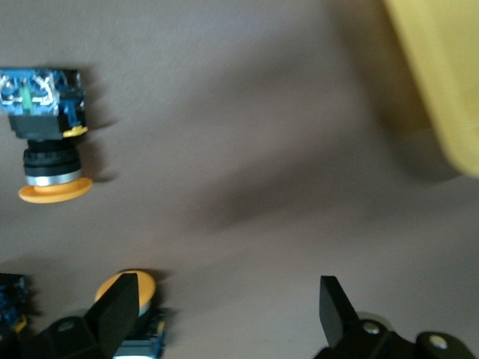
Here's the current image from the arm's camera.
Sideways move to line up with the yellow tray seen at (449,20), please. right 12.7cm
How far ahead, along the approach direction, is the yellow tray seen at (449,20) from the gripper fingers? around 3.1cm
